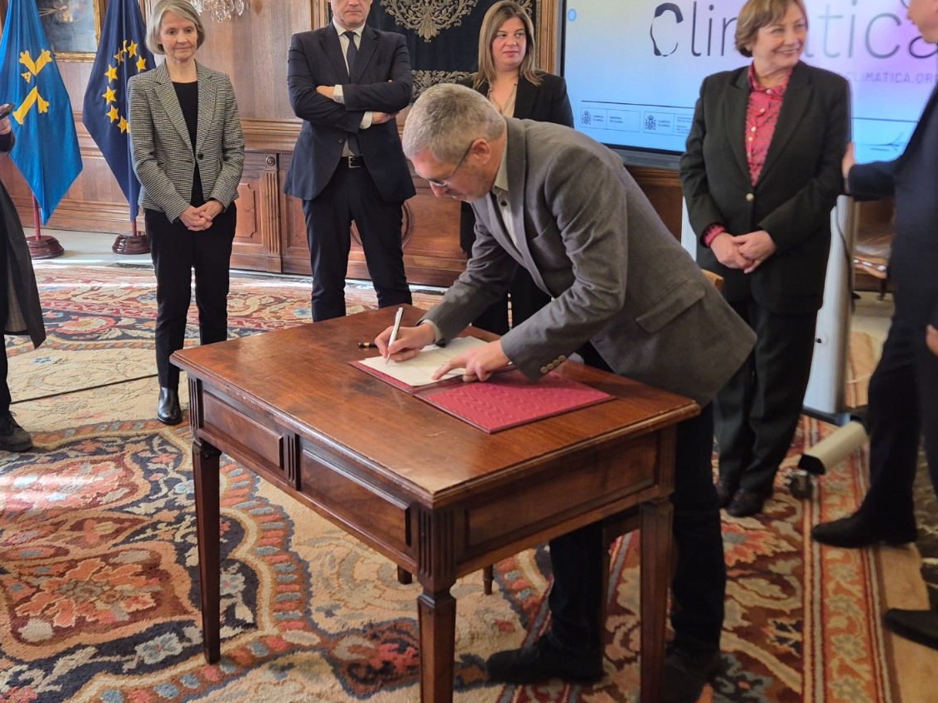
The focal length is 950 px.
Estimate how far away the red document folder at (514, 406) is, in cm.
176.6
